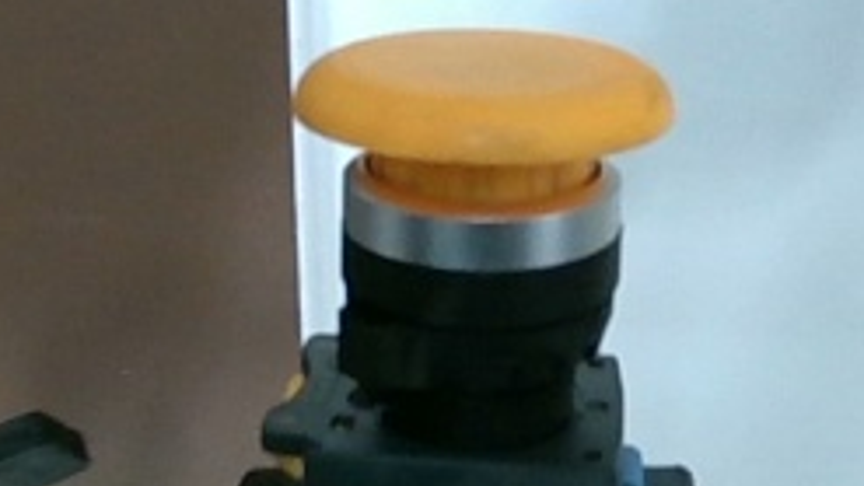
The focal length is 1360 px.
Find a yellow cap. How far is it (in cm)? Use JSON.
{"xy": [487, 117], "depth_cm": 13.5}
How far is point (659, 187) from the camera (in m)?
0.236
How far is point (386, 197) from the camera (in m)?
0.137
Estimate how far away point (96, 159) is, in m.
0.462
